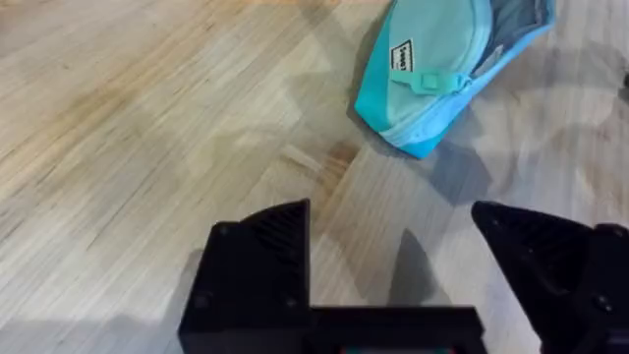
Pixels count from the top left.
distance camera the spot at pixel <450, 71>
It's 0.232 m away.
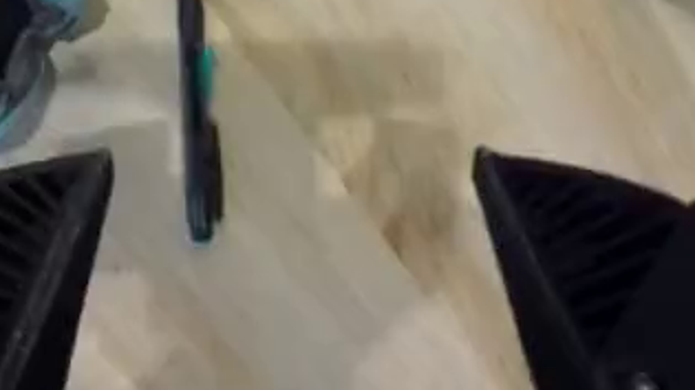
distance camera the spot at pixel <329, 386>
It's 0.414 m away.
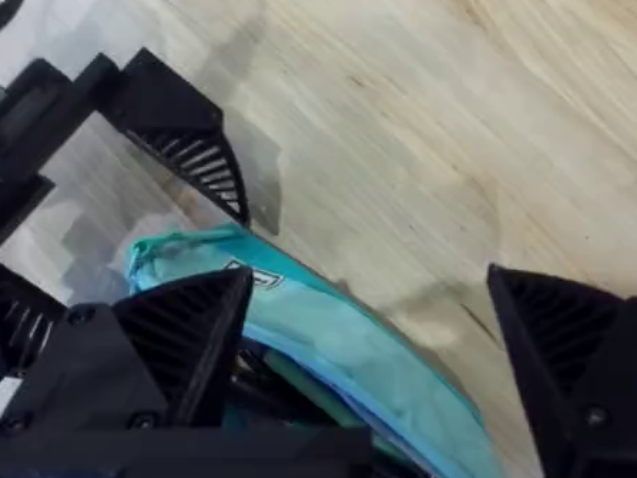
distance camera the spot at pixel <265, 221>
It's 0.351 m away.
